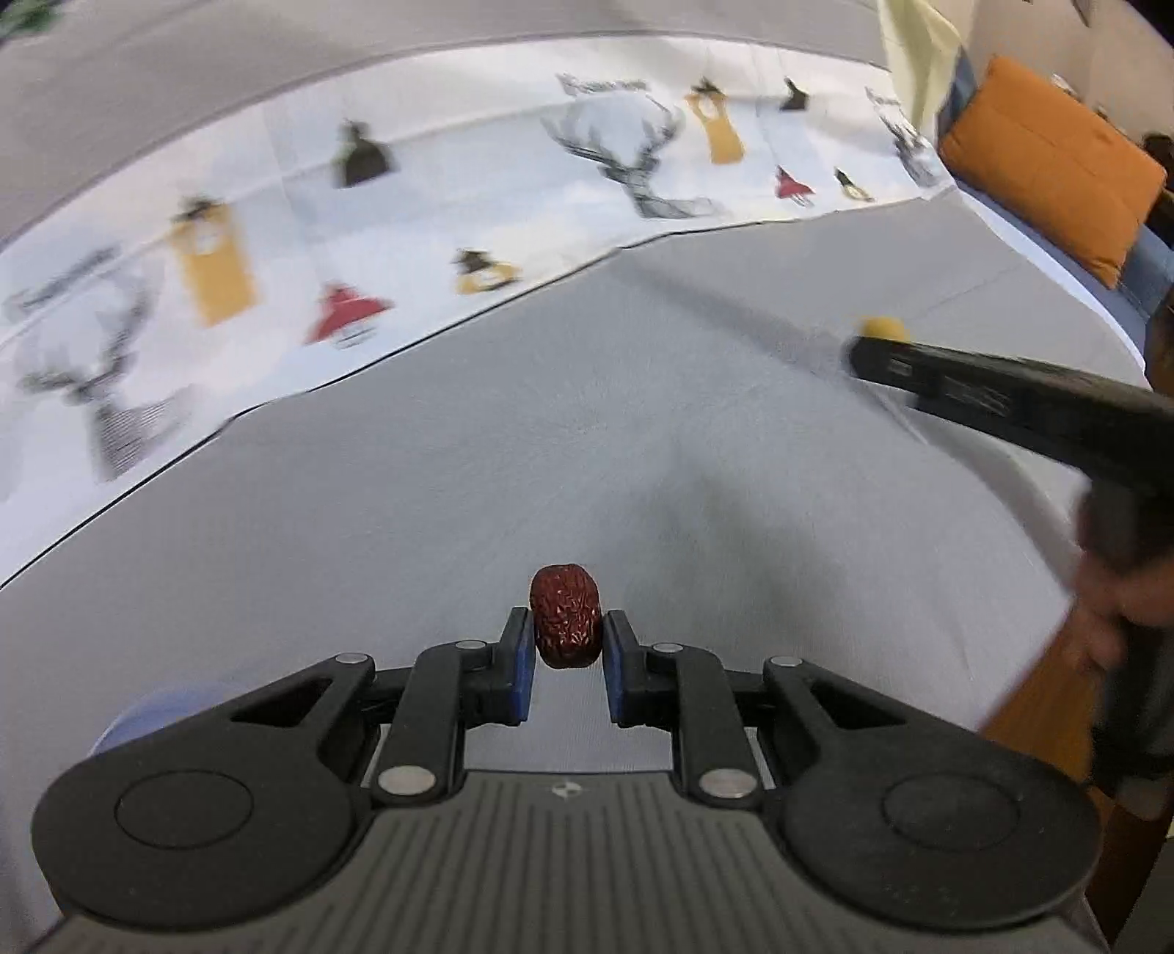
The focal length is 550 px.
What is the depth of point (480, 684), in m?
0.097
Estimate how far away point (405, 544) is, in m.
0.304
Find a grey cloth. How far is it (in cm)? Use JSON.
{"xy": [629, 422], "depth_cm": 36.4}
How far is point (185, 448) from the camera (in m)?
0.343
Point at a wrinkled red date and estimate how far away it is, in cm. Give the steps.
Position in the image: (564, 594)
Endpoints: (561, 565), (571, 667)
Size in pixels = sqrt((571 - 561)^2 + (667 - 565)^2) = 102 px
Physical size ≈ 2.8 cm
Depth = focal length * physical size / size in pixels = 550 * 2.8 / 102 = 15.1 cm
